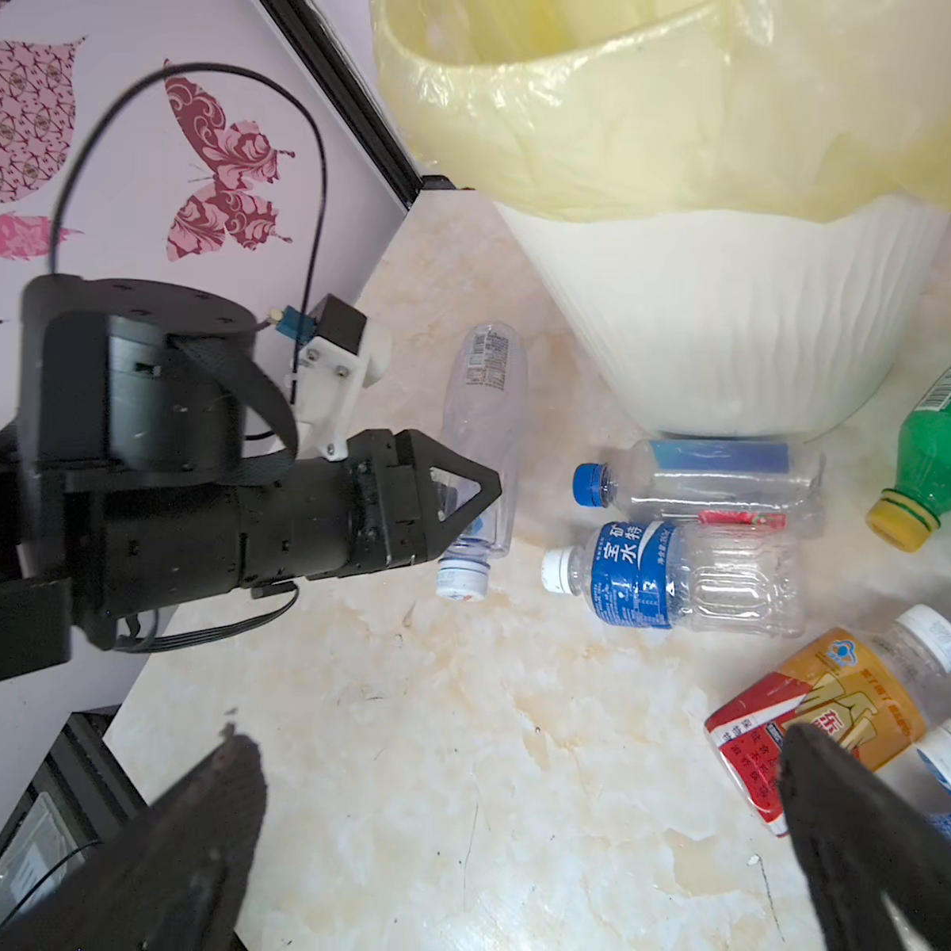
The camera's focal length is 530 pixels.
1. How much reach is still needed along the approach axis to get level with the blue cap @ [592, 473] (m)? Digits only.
0.281
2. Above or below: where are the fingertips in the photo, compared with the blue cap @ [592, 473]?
below
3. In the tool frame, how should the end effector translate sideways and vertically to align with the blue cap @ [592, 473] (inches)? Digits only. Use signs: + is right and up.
(+2.2, -4.0)
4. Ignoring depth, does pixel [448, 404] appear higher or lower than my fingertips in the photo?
higher
